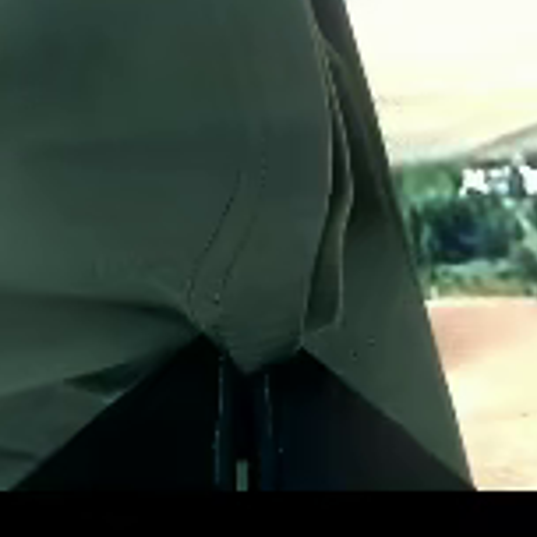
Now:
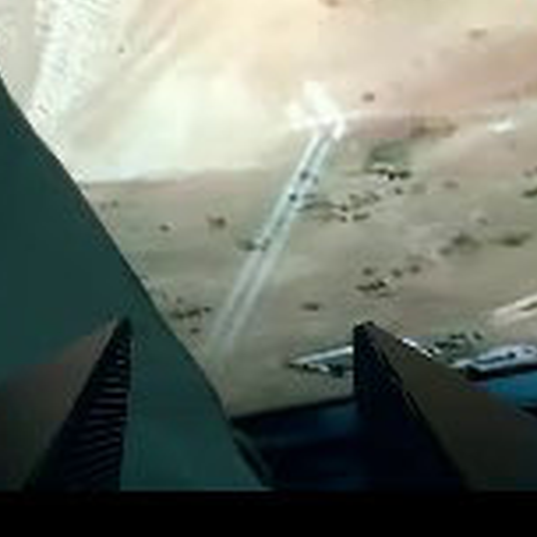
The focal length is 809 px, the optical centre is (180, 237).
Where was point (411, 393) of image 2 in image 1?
on the gripper
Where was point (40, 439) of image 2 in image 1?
on the gripper
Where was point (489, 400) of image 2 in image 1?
on the gripper
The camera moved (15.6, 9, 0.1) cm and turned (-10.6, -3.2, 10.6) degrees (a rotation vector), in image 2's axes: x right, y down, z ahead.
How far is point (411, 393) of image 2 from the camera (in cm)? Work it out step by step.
Same point in image 1: it moves with the camera, so can't triangulate
Depth by eye ~ 13.6 cm
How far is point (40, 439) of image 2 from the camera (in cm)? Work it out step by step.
Same point in image 1: it moves with the camera, so can't triangulate
Depth by eye ~ 12.5 cm
